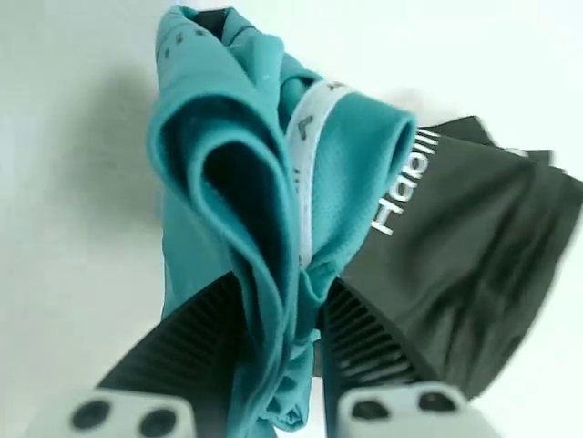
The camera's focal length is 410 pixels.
Q1. Camera-to-dark green shirt seen at (x=473, y=256) range?
A: 20 in
B: 4 in
C: 2 in
D: 9 in
A1. D: 9 in

Q2. What's the distance to pixel (x=526, y=57) from the camera position?
A: 5 in
B: 12 in
C: 8 in
A2. B: 12 in

Q3. If I'm looking through this camera, how far away is pixel (x=46, y=228)?
A: 21 in
B: 10 in
C: 5 in
A3. B: 10 in

Q4. Pixel (x=382, y=35): more than 5.1 in from the lens or not?
A: No
B: Yes
A4. B: Yes

Q5. Between the dark green shirt seen at (x=473, y=256) and pixel (x=35, y=344), what's the distance?
A: 11 in
B: 21 in
C: 15 in
D: 7 in
A5. A: 11 in

Q6. Work out how far pixel (x=136, y=173) is from pixel (x=382, y=35).
A: 4 in
B: 2 in
C: 14 in
D: 7 in
A6. D: 7 in

Q7. So how far away from us is pixel (x=99, y=402) in this picture?
A: 3 in
B: 2 in
A7. A: 3 in

